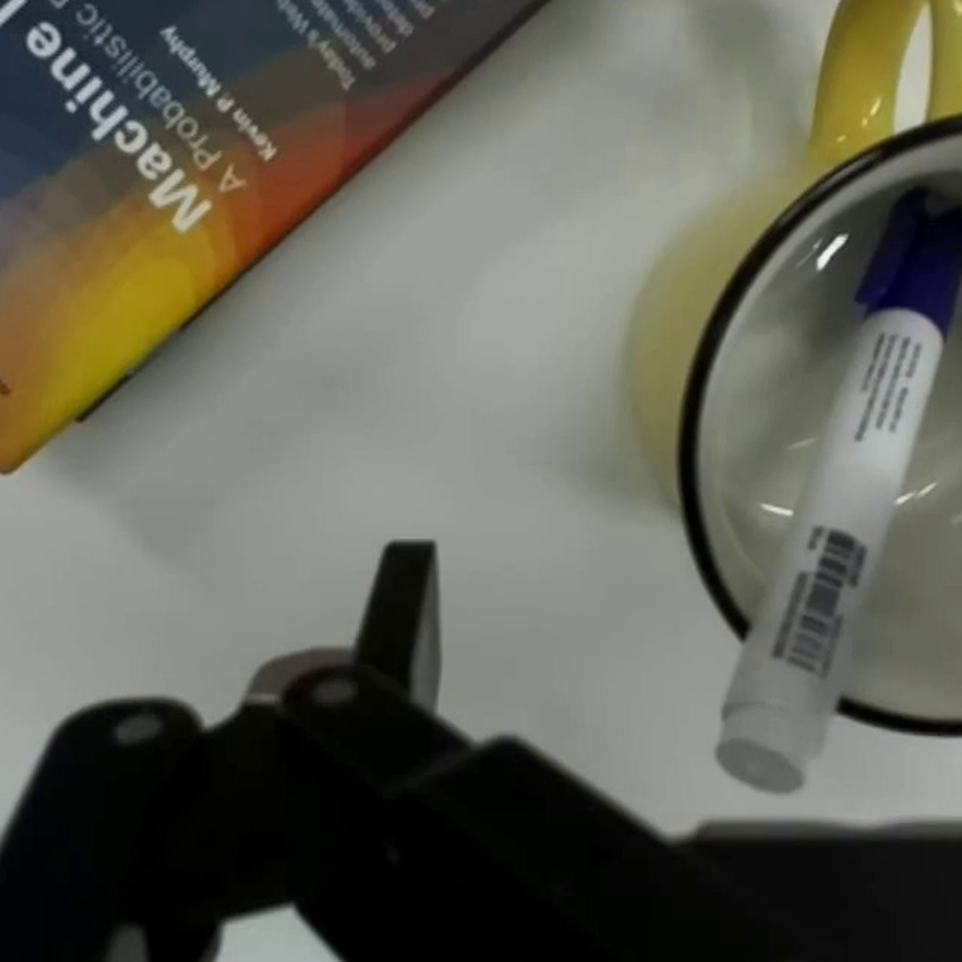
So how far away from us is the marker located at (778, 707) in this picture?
14.8 centimeters.

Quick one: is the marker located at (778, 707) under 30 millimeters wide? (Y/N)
Y.

